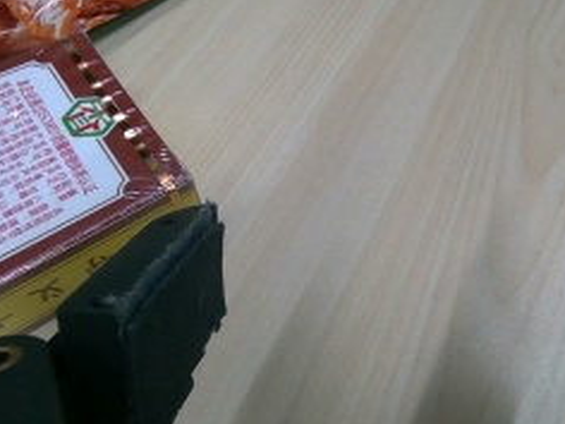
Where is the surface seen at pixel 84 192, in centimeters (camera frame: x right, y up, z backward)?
(-4.2, 0.4, -12.3)

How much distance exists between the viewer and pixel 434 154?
151 millimetres

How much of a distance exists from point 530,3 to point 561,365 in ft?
0.450

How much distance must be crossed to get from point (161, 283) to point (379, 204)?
3.27 inches

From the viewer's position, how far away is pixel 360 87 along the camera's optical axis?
16.5 cm

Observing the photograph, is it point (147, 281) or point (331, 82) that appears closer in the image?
point (147, 281)

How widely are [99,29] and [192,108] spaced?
4.7 cm

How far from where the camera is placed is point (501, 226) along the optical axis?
13.8cm

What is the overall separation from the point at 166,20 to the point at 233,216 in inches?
3.18

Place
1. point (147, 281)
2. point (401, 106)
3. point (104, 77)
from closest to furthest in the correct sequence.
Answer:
point (147, 281), point (104, 77), point (401, 106)

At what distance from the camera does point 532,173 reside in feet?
0.480

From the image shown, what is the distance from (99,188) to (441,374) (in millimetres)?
89

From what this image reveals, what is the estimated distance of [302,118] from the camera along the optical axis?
0.525 feet

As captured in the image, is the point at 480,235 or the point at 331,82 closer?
the point at 480,235

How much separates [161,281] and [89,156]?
0.208ft

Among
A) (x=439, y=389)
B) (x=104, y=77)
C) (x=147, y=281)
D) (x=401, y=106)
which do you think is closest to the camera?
(x=147, y=281)

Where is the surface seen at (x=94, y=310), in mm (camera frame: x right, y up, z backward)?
(-22, -12, -66)

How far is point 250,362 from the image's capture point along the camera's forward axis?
4.92 inches

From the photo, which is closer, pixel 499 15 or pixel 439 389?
pixel 439 389

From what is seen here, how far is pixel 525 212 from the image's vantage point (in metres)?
0.140

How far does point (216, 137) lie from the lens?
0.158m

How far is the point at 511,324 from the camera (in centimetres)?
12.5

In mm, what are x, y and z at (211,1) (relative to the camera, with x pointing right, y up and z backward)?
(-24, 74, -188)
